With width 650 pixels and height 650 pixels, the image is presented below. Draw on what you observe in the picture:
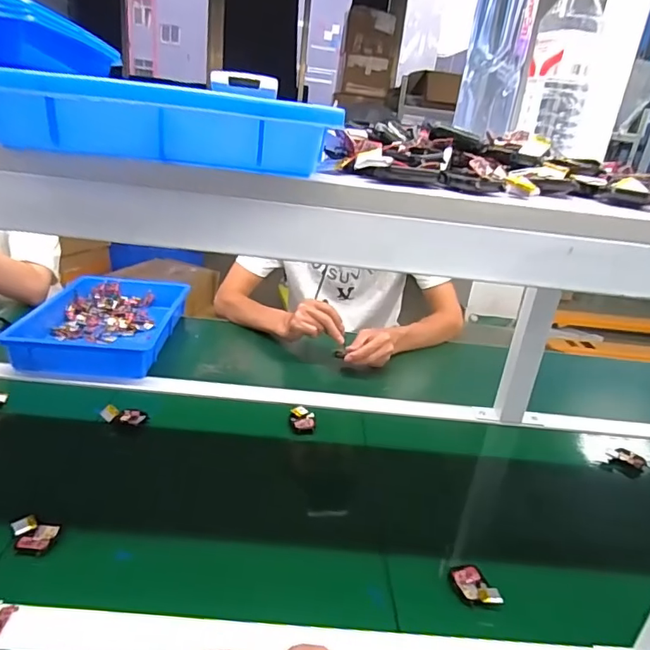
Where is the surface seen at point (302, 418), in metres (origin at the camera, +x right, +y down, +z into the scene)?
(-0.035, 0.144, 0.777)

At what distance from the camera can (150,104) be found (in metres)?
0.29

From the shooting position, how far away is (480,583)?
547 millimetres

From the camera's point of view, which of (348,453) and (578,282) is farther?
(348,453)

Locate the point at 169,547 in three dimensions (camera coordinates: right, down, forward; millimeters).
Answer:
(-171, 244, 556)

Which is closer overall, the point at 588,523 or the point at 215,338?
the point at 588,523

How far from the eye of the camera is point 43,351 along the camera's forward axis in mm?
809

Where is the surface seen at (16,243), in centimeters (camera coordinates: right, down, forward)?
(-66.8, -17.6, 109.2)

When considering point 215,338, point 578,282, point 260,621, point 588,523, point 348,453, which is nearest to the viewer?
point 578,282

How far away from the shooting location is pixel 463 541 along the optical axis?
96.1cm

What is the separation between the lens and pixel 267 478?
1269mm

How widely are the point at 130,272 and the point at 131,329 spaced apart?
1673 mm

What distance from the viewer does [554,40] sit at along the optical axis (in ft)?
1.82

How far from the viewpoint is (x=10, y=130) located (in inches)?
11.65

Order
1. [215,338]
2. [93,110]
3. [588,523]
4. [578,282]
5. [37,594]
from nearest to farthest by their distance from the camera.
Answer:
1. [93,110]
2. [578,282]
3. [37,594]
4. [588,523]
5. [215,338]

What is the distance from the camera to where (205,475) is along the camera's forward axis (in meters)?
1.30

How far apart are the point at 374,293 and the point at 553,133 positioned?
64.3cm

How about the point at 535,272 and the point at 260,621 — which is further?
the point at 260,621

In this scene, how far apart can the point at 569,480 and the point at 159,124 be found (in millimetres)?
839

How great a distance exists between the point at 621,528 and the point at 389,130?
73.7 cm

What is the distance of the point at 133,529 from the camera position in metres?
1.27

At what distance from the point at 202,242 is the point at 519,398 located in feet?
2.13

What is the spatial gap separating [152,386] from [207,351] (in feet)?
0.60
